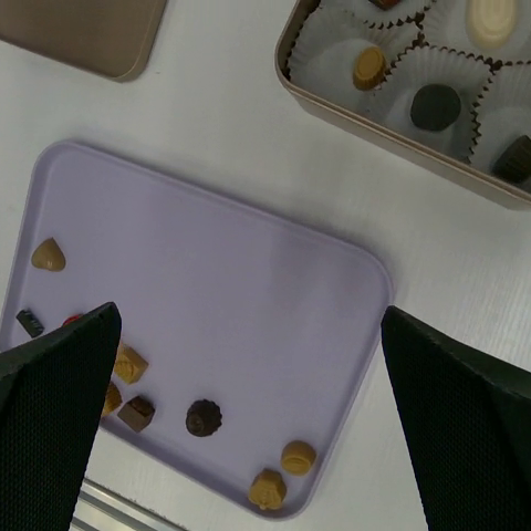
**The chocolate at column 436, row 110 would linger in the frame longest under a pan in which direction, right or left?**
Right

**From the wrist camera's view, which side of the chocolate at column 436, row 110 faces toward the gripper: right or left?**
Left

